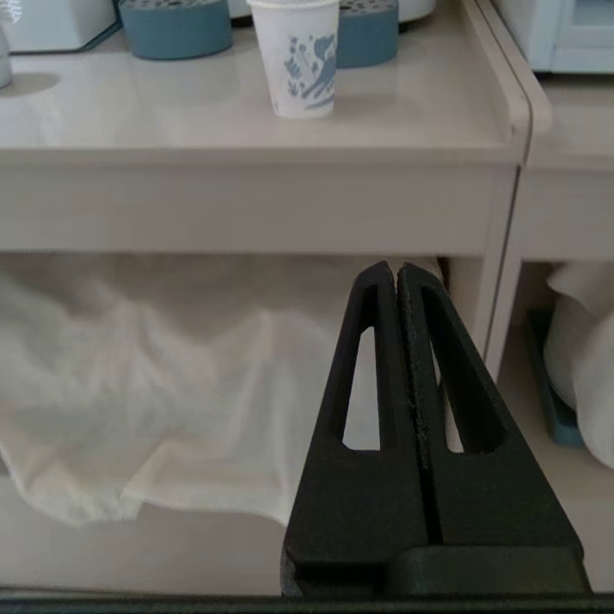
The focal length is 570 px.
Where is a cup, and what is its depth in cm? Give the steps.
Pixel: (307, 80)
Edge pixels: (262, 59), (335, 59)
Apparent size = 335 - 262 = 73 px
Actual size: about 5.8 cm
Depth = focal length * actual size / apparent size = 570 * 5.8 / 73 = 45.3 cm
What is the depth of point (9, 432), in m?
0.77
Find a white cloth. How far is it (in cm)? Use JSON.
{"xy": [138, 362], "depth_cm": 74.1}
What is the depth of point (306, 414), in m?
0.72
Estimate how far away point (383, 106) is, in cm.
48.9
